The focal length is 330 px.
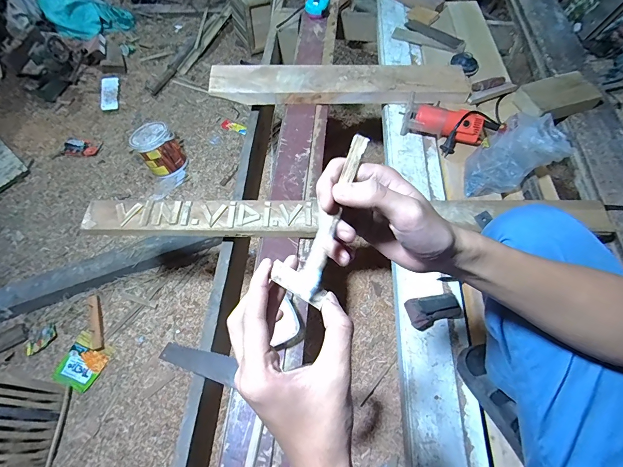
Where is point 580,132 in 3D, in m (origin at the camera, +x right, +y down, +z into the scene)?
(0.751, -0.282, 0.932)

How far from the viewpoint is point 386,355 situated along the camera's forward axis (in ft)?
3.387

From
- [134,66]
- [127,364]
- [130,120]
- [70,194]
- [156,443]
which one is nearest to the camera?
[156,443]

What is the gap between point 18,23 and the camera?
1.995 meters

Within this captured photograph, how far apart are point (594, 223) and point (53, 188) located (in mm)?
2100

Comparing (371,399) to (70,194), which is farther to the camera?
(70,194)

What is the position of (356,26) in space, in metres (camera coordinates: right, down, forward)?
(0.182, -0.829, 1.336)

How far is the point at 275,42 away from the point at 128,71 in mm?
1316

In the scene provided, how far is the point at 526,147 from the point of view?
2.456 ft

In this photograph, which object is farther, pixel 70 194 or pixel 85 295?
pixel 70 194

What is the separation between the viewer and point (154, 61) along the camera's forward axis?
6.871 ft

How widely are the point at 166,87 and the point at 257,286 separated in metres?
2.114

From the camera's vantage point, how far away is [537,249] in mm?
356

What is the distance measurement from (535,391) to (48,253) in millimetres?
1793

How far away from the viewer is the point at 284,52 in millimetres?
1283

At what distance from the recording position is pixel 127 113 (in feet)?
6.125

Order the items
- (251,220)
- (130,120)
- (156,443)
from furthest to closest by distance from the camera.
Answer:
(130,120) > (156,443) > (251,220)

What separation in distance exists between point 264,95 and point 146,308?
36.07 inches

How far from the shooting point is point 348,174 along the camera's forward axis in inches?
10.11

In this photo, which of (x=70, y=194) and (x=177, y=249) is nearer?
(x=177, y=249)

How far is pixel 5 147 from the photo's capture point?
169.4 centimetres

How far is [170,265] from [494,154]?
1207 millimetres

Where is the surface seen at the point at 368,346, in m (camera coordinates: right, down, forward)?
(0.180, 0.360, 1.061)
